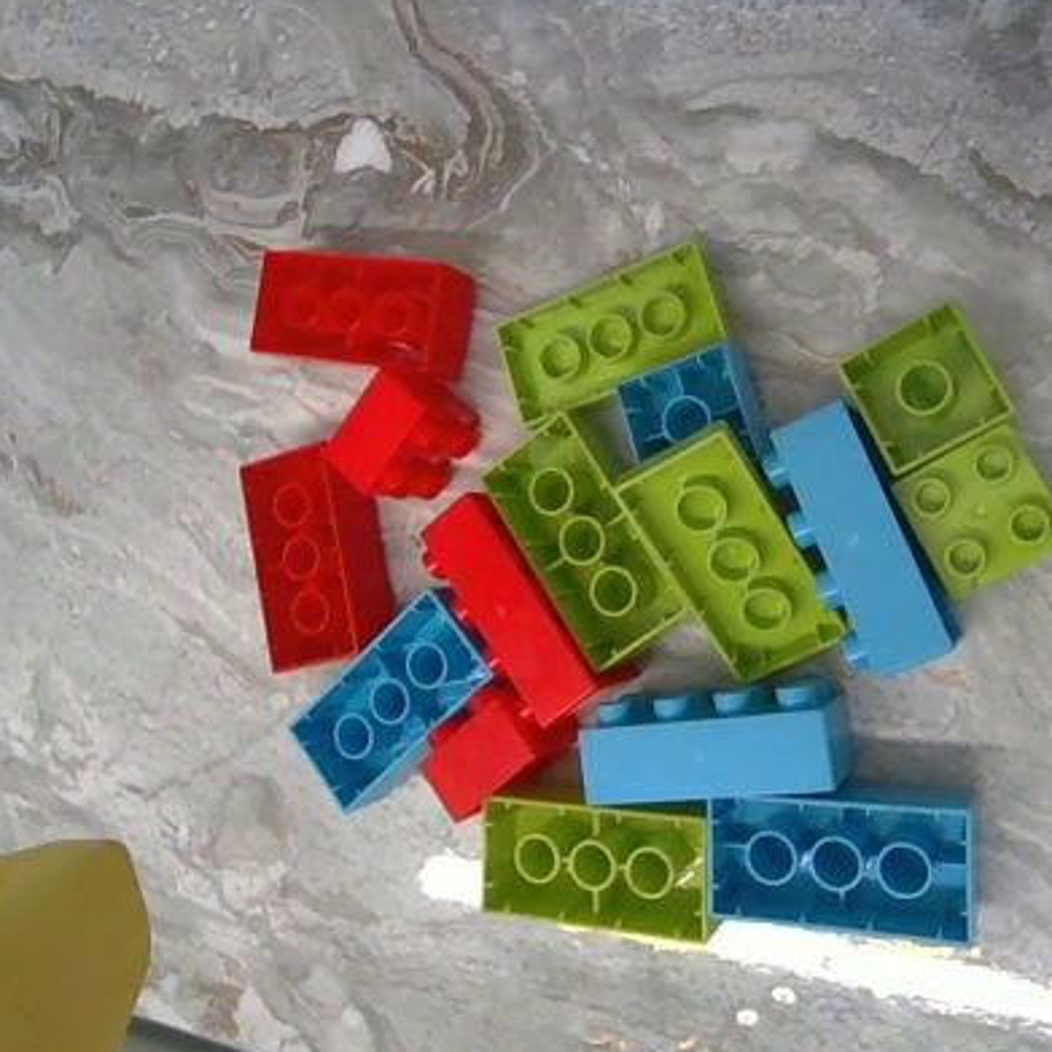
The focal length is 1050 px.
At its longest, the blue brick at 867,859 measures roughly 6.3 centimeters.
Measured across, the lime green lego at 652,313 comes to 2.8 centimeters.
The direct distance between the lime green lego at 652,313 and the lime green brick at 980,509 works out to 10.3 centimeters.
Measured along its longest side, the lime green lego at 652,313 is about 6.3 centimeters.
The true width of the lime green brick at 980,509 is 3.1 centimeters.
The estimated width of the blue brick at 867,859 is 3.4 centimeters.
